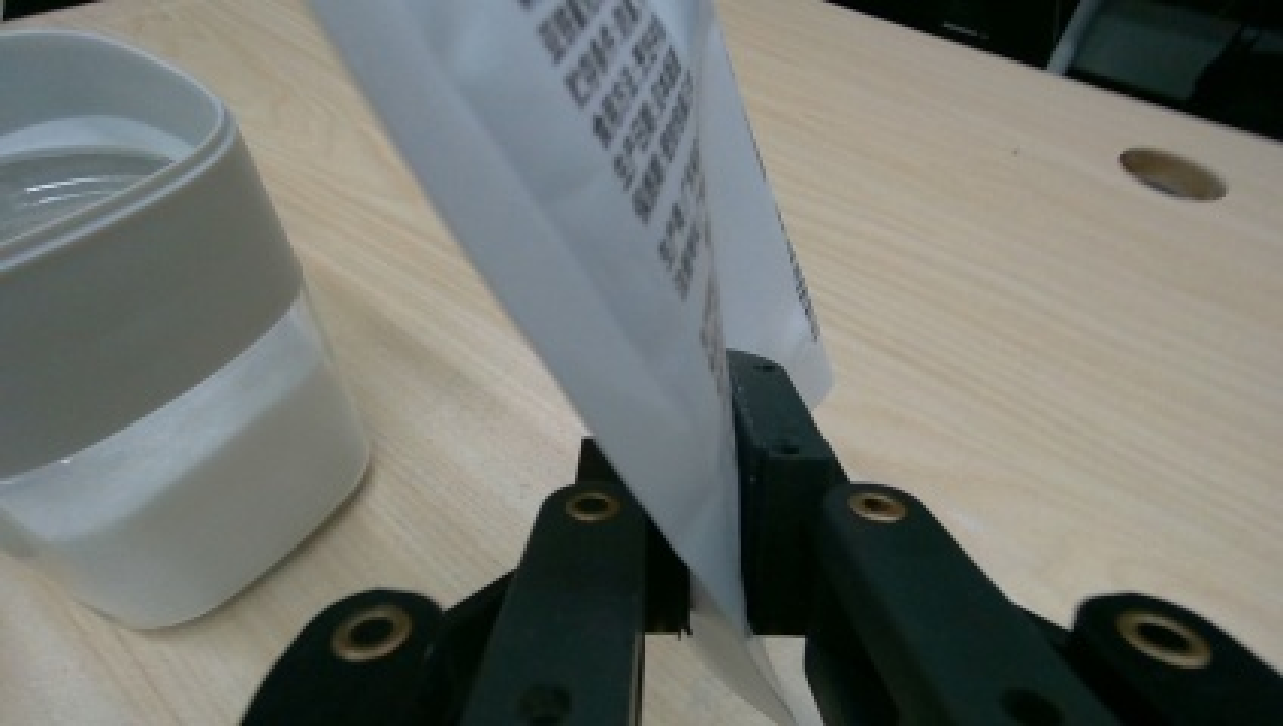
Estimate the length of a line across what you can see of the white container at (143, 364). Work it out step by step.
True size ≈ 11.8 cm
Edges: (184, 74), (184, 621)
Size in the image = 621 - 74 = 547 px
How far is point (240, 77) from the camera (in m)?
0.335
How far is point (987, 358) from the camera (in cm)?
23.3
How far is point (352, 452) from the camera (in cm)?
17.3
